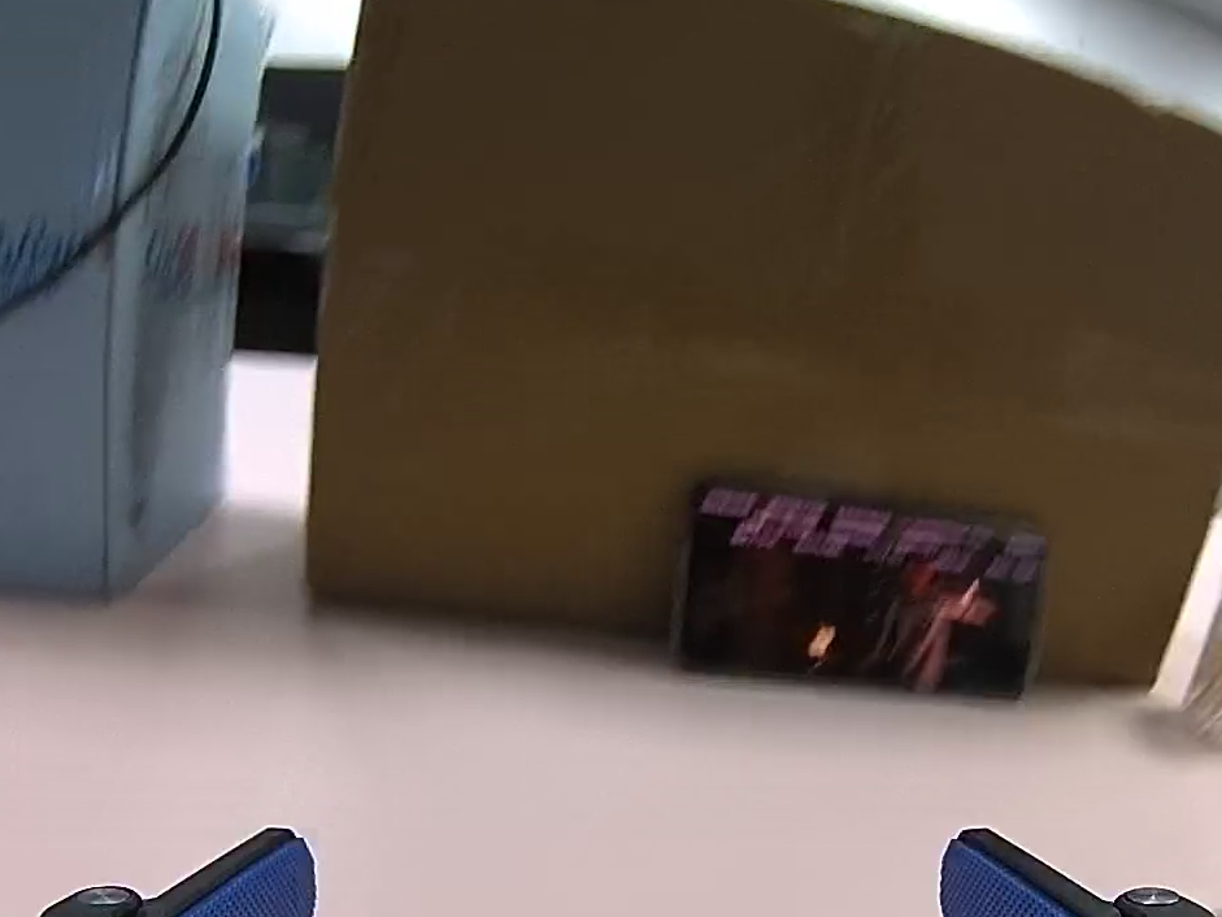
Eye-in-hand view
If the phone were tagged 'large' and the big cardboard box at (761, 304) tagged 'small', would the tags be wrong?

Yes

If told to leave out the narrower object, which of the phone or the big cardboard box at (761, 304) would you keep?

The big cardboard box

